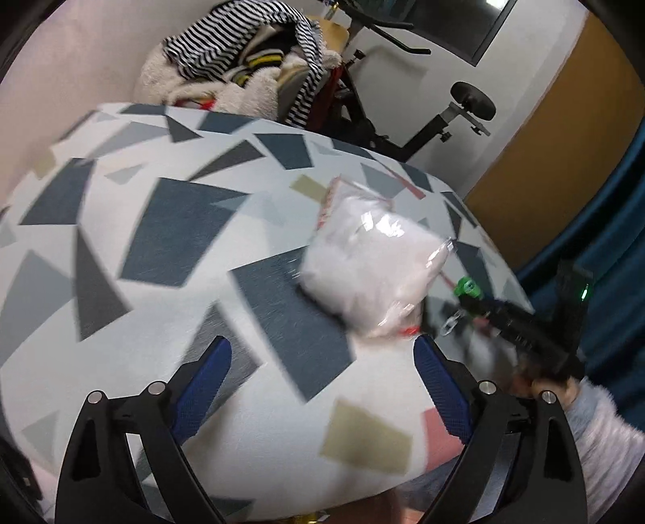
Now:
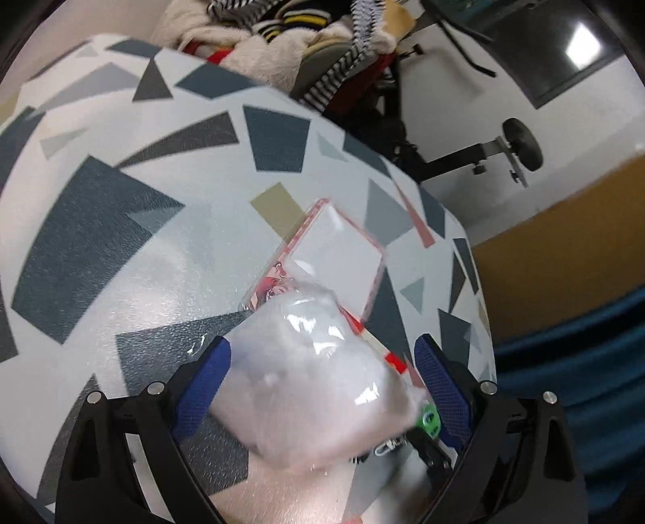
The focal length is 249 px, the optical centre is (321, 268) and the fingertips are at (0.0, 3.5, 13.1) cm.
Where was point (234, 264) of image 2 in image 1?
[296, 220]
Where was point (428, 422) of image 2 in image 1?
[471, 288]
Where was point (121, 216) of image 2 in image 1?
[207, 206]
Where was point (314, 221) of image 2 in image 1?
[336, 190]
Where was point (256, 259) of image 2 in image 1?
[309, 215]
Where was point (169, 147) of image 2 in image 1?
[219, 165]
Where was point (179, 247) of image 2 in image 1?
[257, 217]
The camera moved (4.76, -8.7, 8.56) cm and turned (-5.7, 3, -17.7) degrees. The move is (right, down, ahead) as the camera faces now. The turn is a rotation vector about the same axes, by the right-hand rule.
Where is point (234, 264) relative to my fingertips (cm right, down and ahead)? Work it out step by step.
Same point in image 1: (296, 220)
Lens distortion: small
Without the rotation = (296, 220) rotated by (5.7, -3, 17.7) degrees = (302, 186)
Parallax in y = 186 - 264 = -78 px
Pixels from centre = 186 - 268 = -82 px
Depth = (focal length * move down - pixels from centre * move ahead) / parallax = (249 * (-8.7) - (-82) * 8.56) / (-78) = (-2166.3 - (-701.92)) / (-78) = -1464.38 / (-78) = 18.8 cm
Right of the camera ≈ -6.8 cm
Down from the camera ≈ -0.3 cm
From the fingertips = (right, down, depth) - fingertips = (-6.8, -0.3, 18.8) - (0.0, 3.5, 13.1) = (-6.8, -3.8, 5.7) cm
Would closing now pinch that exact spot? no
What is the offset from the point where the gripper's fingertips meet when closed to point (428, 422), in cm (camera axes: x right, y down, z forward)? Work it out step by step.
Same point in image 1: (471, 288)
Lens distortion: too large to triangulate
Estimated depth ≈ 18.2 cm
Right of the camera ≈ 9.9 cm
Down from the camera ≈ 14.3 cm
From the fingertips = (right, down, depth) - fingertips = (9.9, 14.3, 18.2) - (0.0, 3.5, 13.1) = (9.9, 10.8, 5.1) cm
Would closing now pinch that exact spot? no
